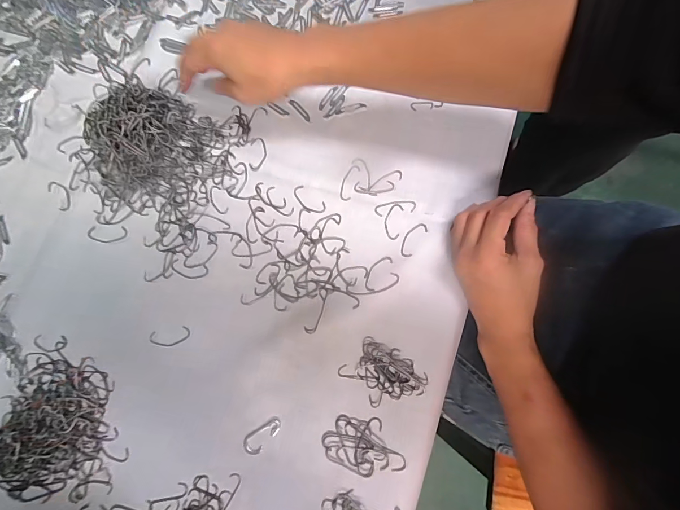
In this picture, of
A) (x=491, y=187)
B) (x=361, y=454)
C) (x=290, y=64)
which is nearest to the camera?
(x=290, y=64)

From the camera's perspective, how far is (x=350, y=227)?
364 millimetres

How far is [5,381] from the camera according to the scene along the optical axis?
340 mm

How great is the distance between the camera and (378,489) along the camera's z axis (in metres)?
0.313

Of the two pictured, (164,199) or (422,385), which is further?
(164,199)

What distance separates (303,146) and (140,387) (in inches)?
11.33

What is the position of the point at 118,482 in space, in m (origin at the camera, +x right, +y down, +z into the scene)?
(-0.198, 0.204, 0.322)

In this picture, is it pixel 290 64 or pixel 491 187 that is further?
pixel 491 187

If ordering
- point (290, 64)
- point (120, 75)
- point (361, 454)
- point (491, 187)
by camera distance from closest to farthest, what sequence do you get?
point (290, 64), point (361, 454), point (491, 187), point (120, 75)

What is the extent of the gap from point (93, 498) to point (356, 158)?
0.402 meters

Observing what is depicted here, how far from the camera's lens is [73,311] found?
354 mm

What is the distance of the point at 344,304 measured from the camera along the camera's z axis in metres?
0.346

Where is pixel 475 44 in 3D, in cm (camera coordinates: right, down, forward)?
(9.5, -14.7, 25.1)

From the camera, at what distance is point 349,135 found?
385 mm

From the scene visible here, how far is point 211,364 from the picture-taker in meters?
0.341

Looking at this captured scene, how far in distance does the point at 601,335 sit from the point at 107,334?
0.483 m

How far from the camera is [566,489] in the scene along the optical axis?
0.263 meters

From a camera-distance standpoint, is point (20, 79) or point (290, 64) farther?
point (20, 79)

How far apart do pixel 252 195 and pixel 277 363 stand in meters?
0.170

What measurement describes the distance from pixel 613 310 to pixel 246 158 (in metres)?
0.404

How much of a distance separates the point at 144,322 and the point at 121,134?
0.610 feet

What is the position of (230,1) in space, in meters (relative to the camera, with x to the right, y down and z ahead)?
(-0.128, -0.296, 0.420)

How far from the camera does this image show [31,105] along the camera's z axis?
0.397 meters
